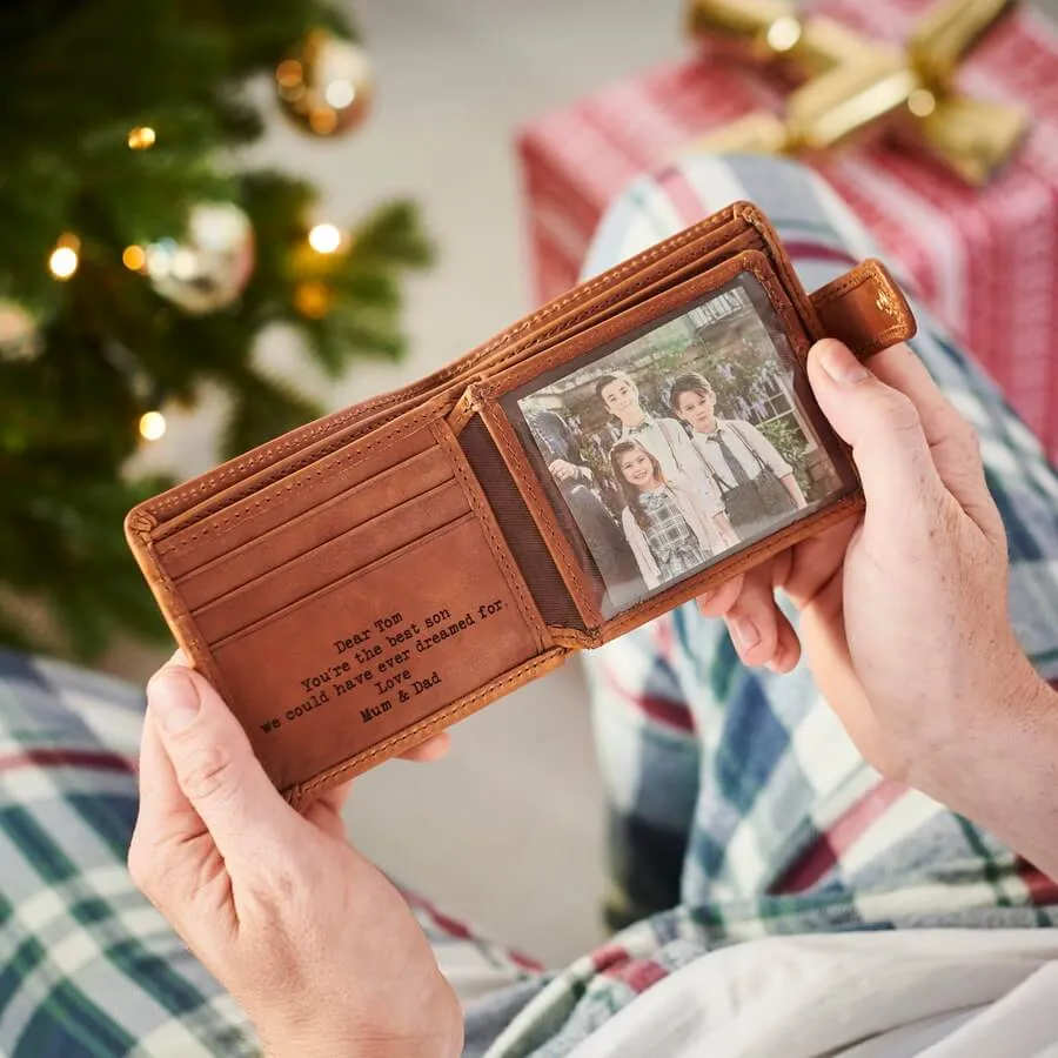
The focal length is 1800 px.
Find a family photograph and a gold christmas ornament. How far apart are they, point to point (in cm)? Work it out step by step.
Family photograph: pixel (681, 446), depth ≈ 57.1 cm
Gold christmas ornament: pixel (205, 260), depth ≈ 77.7 cm
Difference in the image plane ≈ 20.8 cm
Depth difference = 77.7 - 57.1 = 20.6 cm
Total distance = sqrt(difference in the image plane^2 + depth difference^2) = sqrt(20.8^2 + 20.6^2) = 29.3 cm
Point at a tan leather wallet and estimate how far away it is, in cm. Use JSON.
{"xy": [514, 502], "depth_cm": 57.0}
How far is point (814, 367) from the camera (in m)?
0.57
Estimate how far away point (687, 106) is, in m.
1.00
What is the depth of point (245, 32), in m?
0.89
